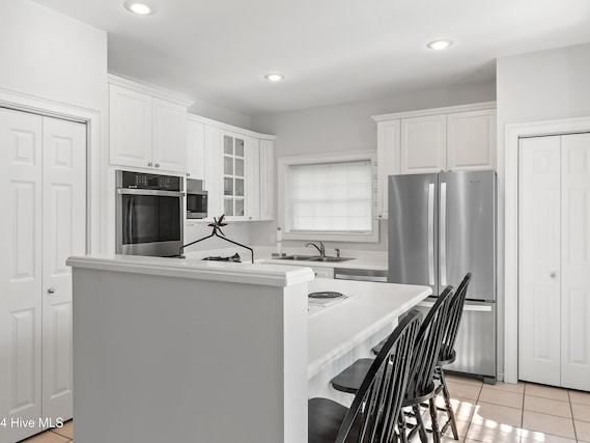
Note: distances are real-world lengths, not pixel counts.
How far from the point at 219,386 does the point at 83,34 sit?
266cm

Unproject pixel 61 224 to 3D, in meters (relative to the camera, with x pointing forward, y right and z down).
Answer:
(2.91, -1.51, 0.02)

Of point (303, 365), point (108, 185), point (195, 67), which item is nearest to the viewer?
point (303, 365)

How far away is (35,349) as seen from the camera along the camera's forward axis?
277cm

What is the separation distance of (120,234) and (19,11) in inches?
60.4

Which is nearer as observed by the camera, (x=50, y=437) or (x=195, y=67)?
(x=50, y=437)

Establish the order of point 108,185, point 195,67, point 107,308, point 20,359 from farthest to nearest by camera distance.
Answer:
point 195,67 → point 108,185 → point 20,359 → point 107,308

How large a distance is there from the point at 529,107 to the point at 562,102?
23cm

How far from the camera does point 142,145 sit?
11.7 feet

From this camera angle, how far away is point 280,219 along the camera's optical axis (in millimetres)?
5522

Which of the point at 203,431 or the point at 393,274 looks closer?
the point at 203,431

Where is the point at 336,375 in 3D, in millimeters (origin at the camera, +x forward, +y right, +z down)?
(2337, 217, 804)

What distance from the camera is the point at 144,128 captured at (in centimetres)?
360

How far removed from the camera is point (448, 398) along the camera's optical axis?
8.59 feet

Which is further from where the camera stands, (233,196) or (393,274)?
(233,196)

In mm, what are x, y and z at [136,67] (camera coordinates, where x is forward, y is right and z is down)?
(3893, -1376, -1331)

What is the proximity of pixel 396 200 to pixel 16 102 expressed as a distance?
9.50 ft

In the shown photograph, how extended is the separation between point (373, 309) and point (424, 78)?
2856 millimetres

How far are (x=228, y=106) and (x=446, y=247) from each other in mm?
2983

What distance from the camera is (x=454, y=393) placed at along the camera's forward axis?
3.43m

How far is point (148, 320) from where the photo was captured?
1594mm

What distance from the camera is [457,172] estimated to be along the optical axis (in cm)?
368

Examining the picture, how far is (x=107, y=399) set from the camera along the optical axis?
171 centimetres
